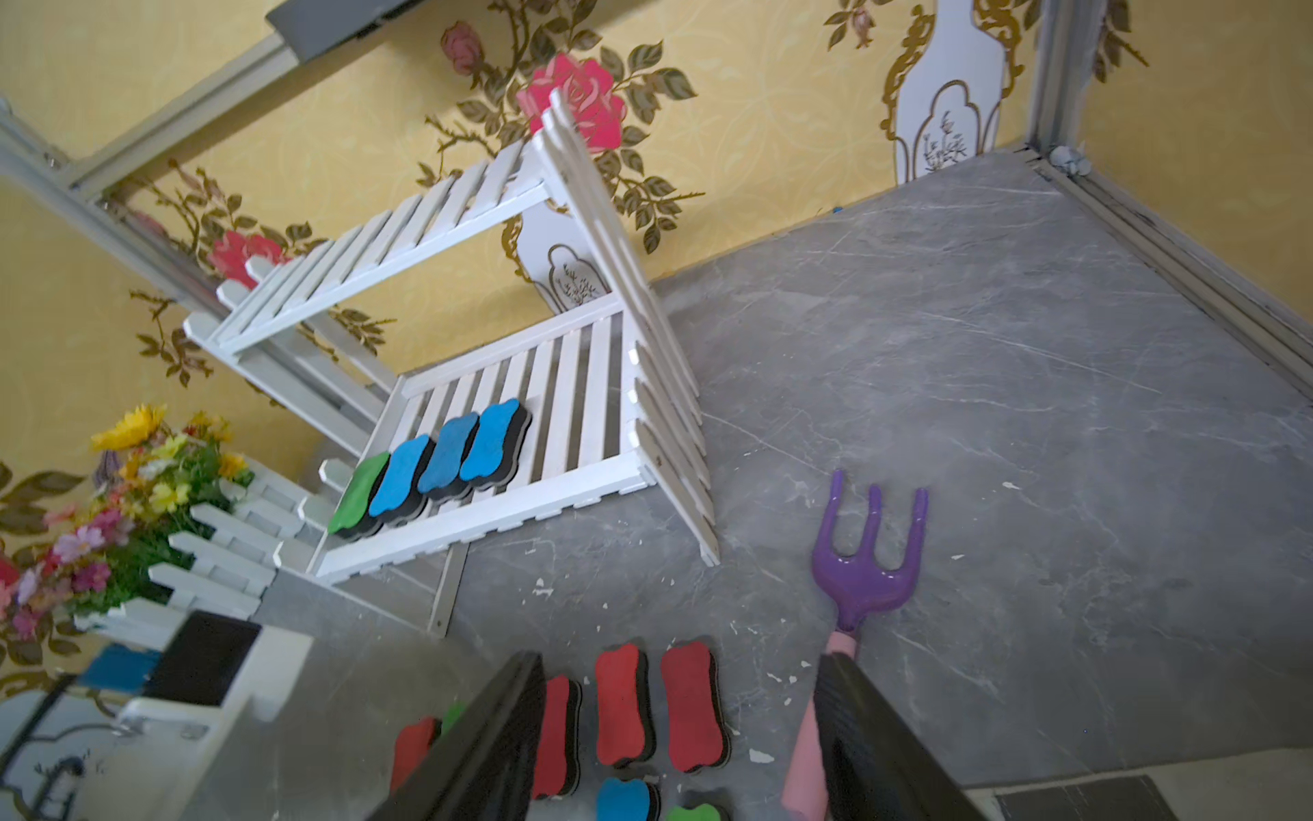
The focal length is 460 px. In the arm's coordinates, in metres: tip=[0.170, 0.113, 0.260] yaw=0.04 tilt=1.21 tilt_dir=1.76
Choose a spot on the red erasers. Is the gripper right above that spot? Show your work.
Red erasers: at (689, 707)
Spot straight below the gripper: (825, 789)
Offset right in the image ≈ -0.077 m
Offset up in the image ≈ 0.042 m
Image right, in the arm's axes = (cos(yaw), sin(yaw)) = (cos(0.04), sin(0.04)) = (0.999, 0.040)
Image up, in the arm's axes = (-sin(yaw), cos(yaw)) = (-0.040, 0.999)
Move = offset right * image right + offset up * image up = -0.077 * (0.999, 0.040) + 0.042 * (-0.040, 0.999) = (-0.079, 0.039) m
New position = tip + move = (0.170, 0.113) + (-0.079, 0.039) = (0.091, 0.152) m
Distance to move = sqrt((-0.079)^2 + 0.039^2) = 0.088 m
Lined up (within 0.02 m)? 0.088 >= 0.02, so no
